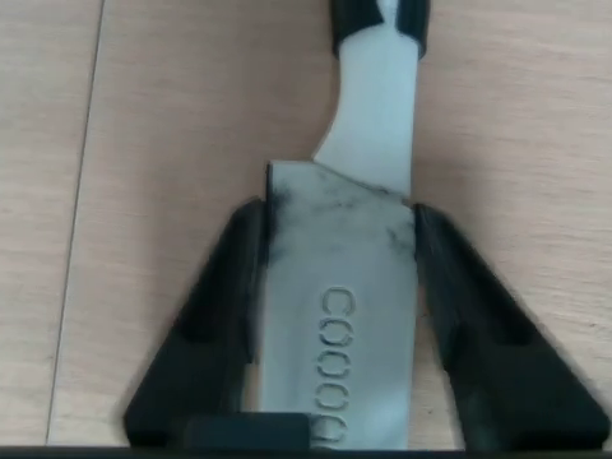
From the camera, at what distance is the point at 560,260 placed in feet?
0.476

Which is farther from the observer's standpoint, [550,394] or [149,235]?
[149,235]

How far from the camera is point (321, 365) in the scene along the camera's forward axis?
0.123 metres

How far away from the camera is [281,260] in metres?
0.125

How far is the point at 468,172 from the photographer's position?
14.7 centimetres

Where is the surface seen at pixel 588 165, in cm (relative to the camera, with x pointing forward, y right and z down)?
(14.8, 10.2, -2.3)

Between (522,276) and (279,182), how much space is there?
3.55 inches

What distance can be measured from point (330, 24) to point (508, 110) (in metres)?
0.071

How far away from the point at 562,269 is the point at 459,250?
0.204 feet

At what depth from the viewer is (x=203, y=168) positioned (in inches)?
5.71

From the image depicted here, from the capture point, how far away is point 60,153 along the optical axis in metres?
0.145

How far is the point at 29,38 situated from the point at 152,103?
0.051 m

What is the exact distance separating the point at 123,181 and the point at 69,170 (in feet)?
0.063

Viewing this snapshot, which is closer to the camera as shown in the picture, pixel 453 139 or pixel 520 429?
pixel 520 429

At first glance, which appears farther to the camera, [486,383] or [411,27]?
[411,27]

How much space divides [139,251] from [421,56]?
119mm

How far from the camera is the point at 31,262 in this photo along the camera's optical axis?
5.55 inches

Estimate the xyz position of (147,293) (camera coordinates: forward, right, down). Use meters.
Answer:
(0.141, -0.054, 0.022)

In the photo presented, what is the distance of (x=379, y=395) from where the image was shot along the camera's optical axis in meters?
0.123

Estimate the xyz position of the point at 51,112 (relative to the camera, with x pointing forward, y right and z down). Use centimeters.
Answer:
(14.6, -9.0, -4.1)

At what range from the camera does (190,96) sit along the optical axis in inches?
5.82
